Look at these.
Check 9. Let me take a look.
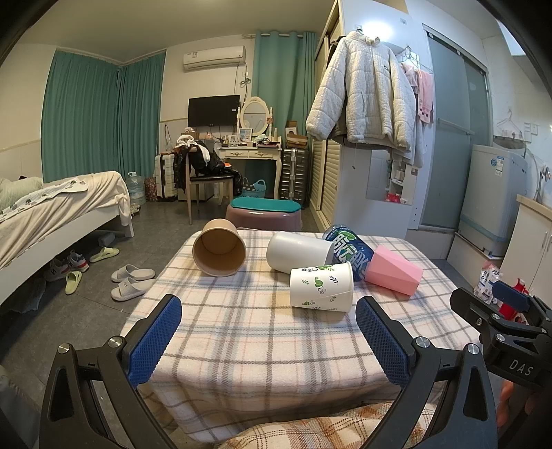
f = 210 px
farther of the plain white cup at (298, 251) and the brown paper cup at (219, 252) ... the brown paper cup
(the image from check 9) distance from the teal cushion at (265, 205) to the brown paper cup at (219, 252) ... 540 millimeters
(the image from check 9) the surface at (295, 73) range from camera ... 2190 millimeters
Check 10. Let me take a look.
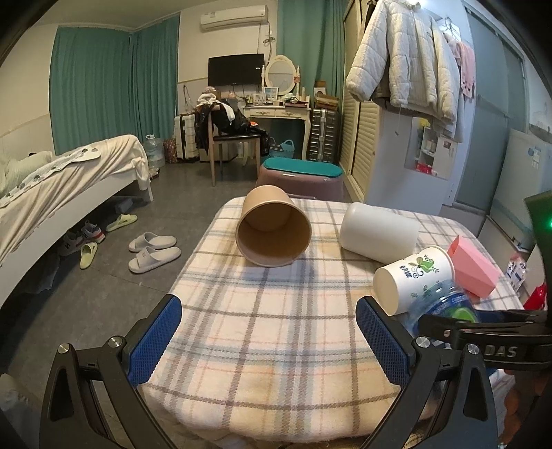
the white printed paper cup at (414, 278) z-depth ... 168 millimeters
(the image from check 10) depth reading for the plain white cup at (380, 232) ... 234 millimeters
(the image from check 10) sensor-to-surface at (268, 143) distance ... 1666 millimeters
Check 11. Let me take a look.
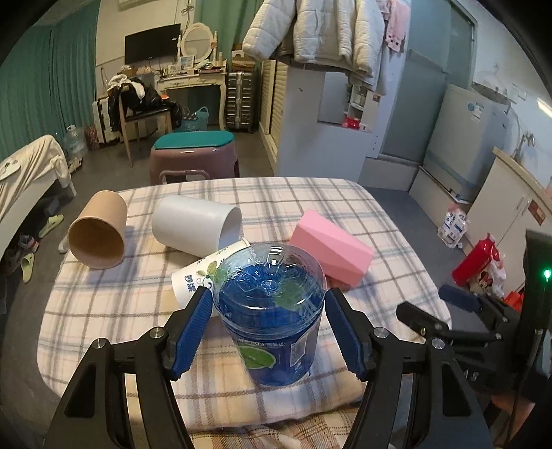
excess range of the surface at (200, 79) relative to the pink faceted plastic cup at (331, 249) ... 1405 millimeters
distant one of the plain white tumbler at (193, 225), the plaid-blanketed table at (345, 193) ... the plaid-blanketed table
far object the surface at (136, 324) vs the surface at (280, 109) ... the surface at (280, 109)
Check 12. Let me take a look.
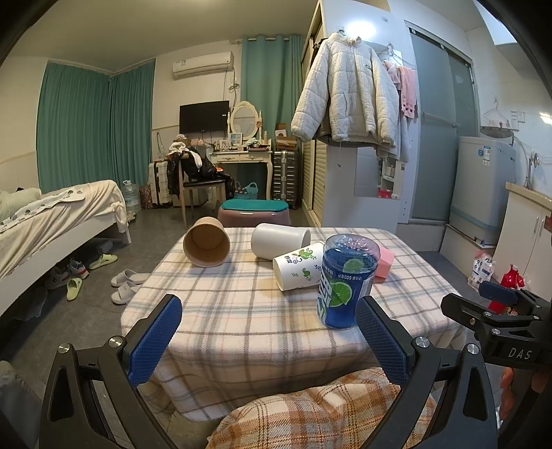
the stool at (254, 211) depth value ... 909 millimeters
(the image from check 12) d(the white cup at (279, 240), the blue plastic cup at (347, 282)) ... 180 millimeters
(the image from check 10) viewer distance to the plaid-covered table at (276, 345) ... 175 millimeters
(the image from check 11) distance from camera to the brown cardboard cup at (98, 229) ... 259 millimeters
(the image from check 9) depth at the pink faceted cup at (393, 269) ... 299 millimeters
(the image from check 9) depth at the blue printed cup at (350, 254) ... 335 millimeters
